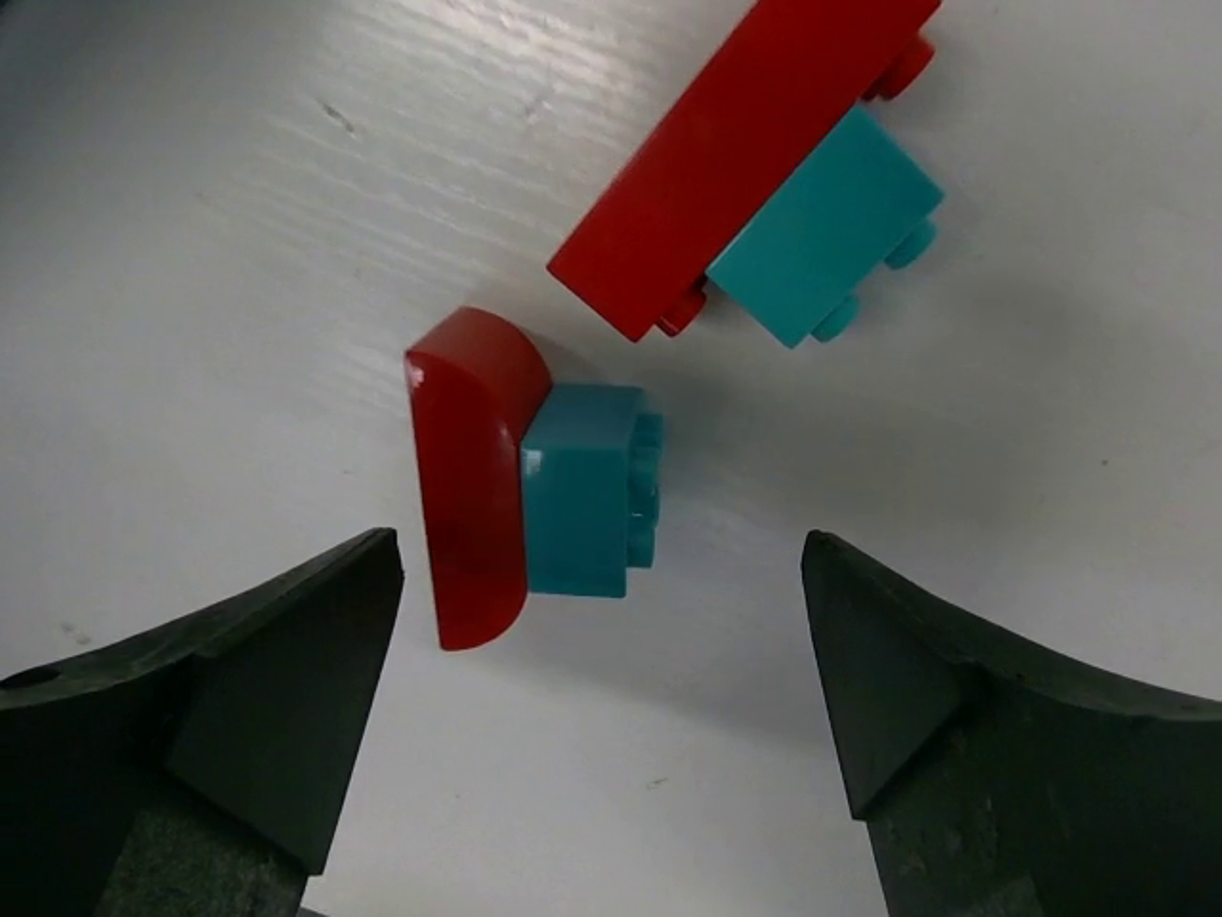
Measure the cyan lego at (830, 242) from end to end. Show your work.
Real span: about 3.1 cm
Opposite edges: (759, 320), (909, 157)
Span in the image = sqrt((909 - 759)^2 + (320 - 157)^2) = 222 px
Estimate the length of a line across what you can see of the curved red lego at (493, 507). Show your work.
Real span: about 6.3 cm
Opposite edges: (470, 309), (508, 626)
Span in the image = sqrt((508 - 470)^2 + (626 - 309)^2) = 319 px
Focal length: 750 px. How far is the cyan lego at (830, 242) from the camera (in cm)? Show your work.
Distance = focal length * real span / span in the image = 750 * 3.1 / 222 = 10.5 cm
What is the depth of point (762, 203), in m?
0.111
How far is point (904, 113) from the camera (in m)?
0.131
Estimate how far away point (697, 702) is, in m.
0.191
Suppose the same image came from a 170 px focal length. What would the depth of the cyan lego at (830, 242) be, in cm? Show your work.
Distance = focal length * real span / span in the image = 170 * 3.1 / 222 = 2.4 cm
